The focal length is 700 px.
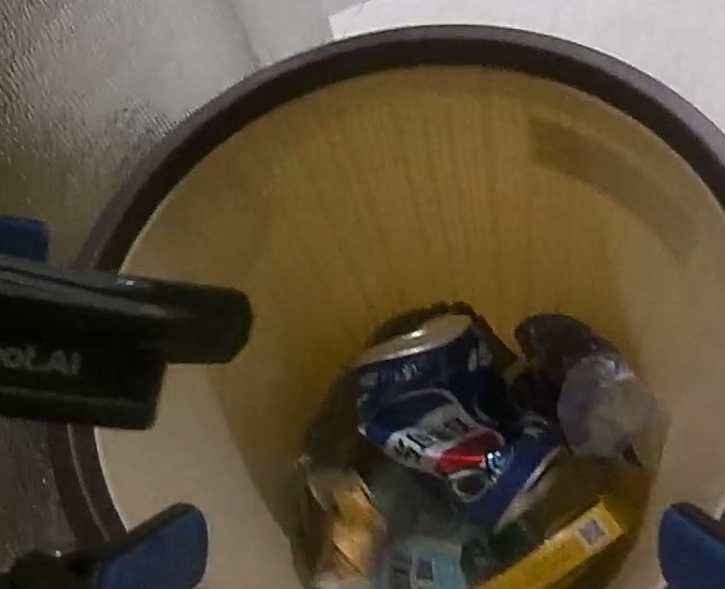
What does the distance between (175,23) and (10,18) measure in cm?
11.1

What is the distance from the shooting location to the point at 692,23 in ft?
3.141

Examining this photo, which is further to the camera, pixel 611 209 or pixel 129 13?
pixel 129 13

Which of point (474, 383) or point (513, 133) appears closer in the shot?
point (513, 133)

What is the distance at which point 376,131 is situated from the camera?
11.84 inches

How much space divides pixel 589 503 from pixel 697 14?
954mm

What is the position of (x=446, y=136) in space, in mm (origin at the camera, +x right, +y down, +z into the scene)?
(36, -70, 301)

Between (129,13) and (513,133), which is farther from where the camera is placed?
(129,13)

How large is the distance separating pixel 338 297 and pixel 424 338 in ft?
0.217

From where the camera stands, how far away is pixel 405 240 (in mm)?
356

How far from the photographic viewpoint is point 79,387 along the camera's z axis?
4.48 inches

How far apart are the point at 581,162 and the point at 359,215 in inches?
4.38

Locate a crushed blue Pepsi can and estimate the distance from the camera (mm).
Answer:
[442, 418], 328 mm

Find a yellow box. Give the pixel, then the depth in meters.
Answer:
[554, 565], 0.315 meters

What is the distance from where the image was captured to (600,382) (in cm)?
31.5

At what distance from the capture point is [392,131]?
0.301 m

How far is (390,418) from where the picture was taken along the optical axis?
12.64 inches

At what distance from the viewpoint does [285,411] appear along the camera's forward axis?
1.267 ft

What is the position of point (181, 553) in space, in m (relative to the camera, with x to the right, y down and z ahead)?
(-0.032, 0.044, 0.113)
